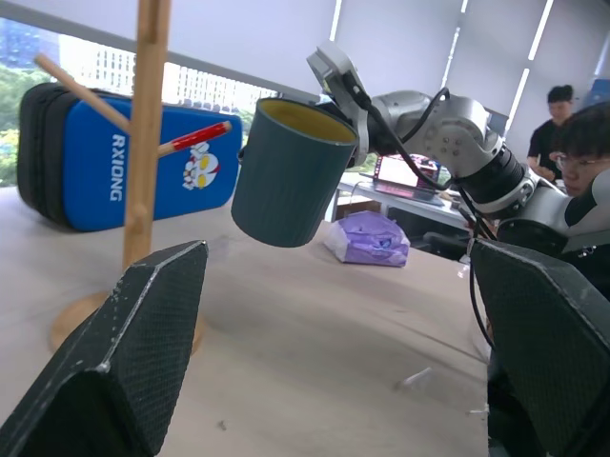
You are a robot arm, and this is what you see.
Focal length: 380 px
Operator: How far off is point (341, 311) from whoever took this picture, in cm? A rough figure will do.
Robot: It's roughly 44 cm from the lens.
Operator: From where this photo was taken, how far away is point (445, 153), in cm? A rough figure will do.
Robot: Roughly 37 cm.
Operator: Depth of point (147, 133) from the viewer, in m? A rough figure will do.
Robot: Roughly 0.26 m from the viewpoint.
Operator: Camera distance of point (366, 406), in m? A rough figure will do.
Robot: Point (366, 406) sits about 0.30 m away.
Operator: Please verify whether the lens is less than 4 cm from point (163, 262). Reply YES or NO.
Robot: NO
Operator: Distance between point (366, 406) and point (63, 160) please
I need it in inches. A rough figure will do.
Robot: Close to 16 in.
